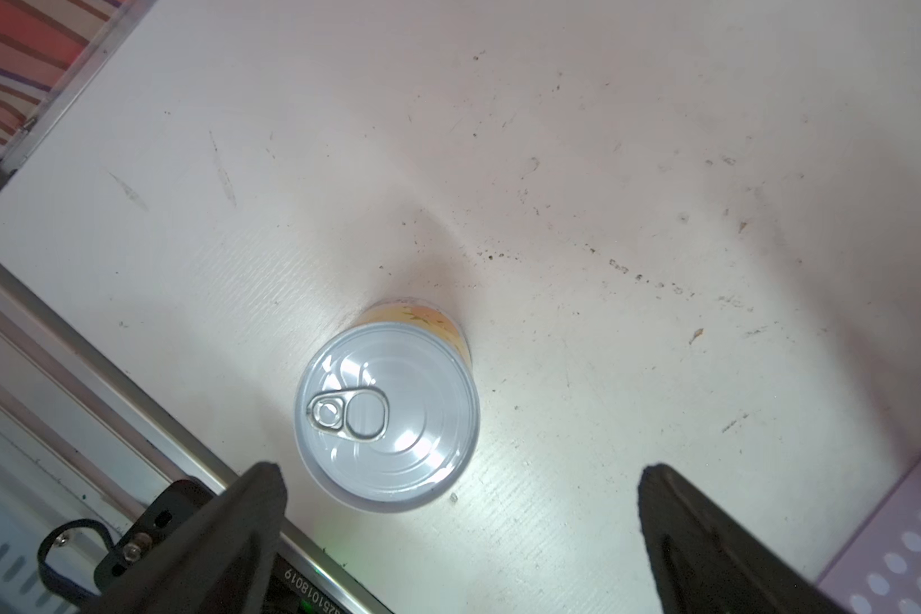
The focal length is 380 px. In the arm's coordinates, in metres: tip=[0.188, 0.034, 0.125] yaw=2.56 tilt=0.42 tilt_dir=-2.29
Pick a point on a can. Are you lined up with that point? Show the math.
Can: pixel (388, 403)
Where the gripper would land: (451, 398)
Error right in the image ≈ -0.024 m
Error up in the image ≈ -0.002 m
Image right, in the arm's axes = (cos(yaw), sin(yaw)) = (cos(2.56), sin(2.56)) = (-0.836, 0.549)
Image up, in the arm's axes = (-sin(yaw), cos(yaw)) = (-0.549, -0.836)
Move = error right * image right + error up * image up = -0.024 * (-0.836, 0.549) + (-0.002) * (-0.549, -0.836) = (0.021, -0.012) m
Target = tip + move = (0.188, 0.034) + (0.021, -0.012) = (0.209, 0.022) m
Distance to move = sqrt(0.021^2 + (-0.012)^2) = 0.024 m
Lined up (within 0.02 m)? 0.024 >= 0.02, so no
